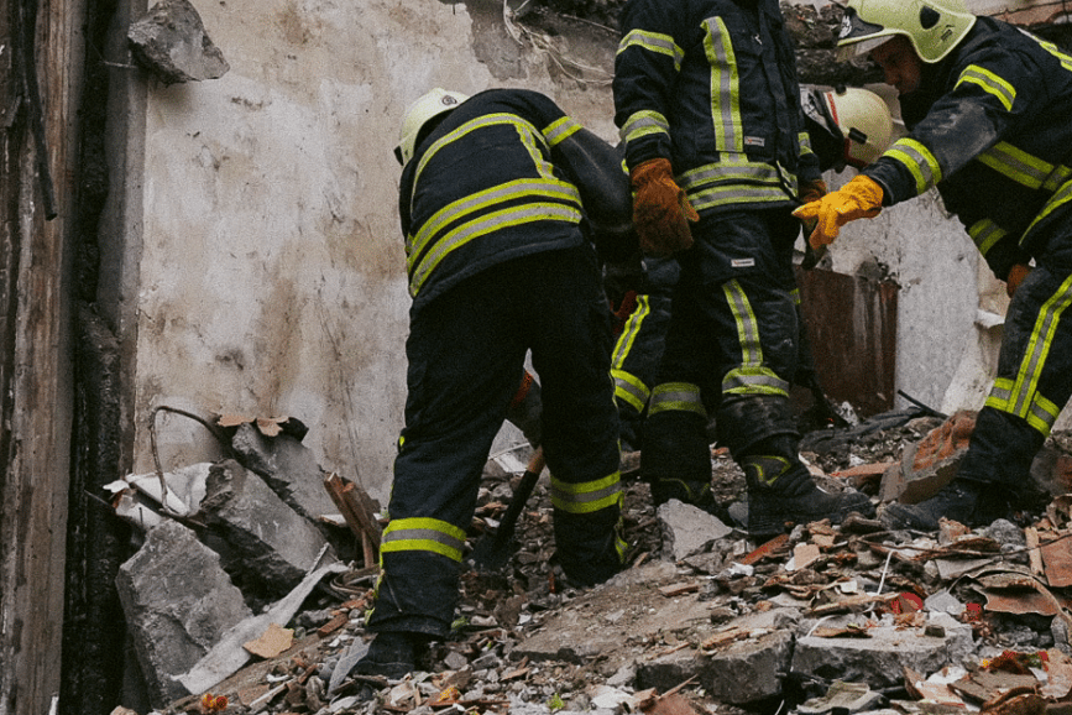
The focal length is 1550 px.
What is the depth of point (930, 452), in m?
4.945
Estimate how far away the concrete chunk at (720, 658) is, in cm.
348.6
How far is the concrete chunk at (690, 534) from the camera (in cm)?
450.8
